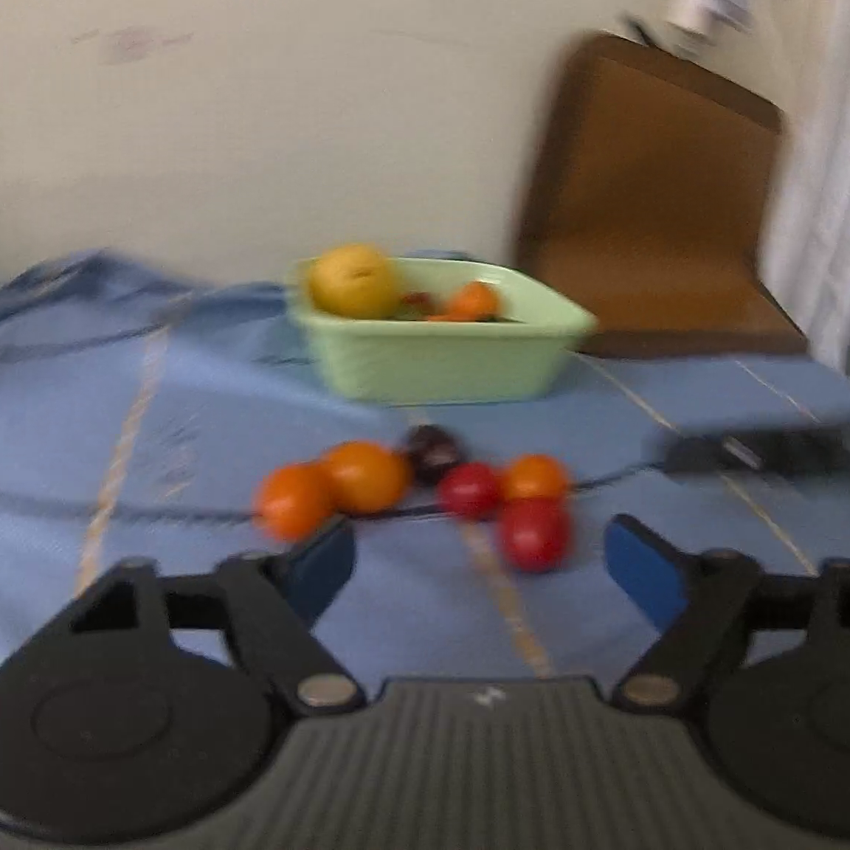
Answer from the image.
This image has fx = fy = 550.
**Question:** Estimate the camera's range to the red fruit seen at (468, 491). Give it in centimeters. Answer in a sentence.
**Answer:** The camera sees the red fruit seen at (468, 491) at a depth of 22.0 cm.

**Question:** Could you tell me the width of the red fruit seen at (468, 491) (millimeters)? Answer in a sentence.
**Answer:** The physical width of the red fruit seen at (468, 491) comes out to 25 mm.

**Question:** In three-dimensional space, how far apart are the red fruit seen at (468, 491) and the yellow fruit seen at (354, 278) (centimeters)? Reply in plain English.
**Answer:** Straight-line distance, the red fruit seen at (468, 491) to the yellow fruit seen at (354, 278): 19.3 cm.

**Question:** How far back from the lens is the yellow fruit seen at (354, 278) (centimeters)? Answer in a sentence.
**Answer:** Looking through the camera, the yellow fruit seen at (354, 278) is about 35.1 cm away.

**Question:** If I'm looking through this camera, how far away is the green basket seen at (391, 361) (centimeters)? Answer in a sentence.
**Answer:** In camera coordinates, the green basket seen at (391, 361) has a depth of 28.2 cm.

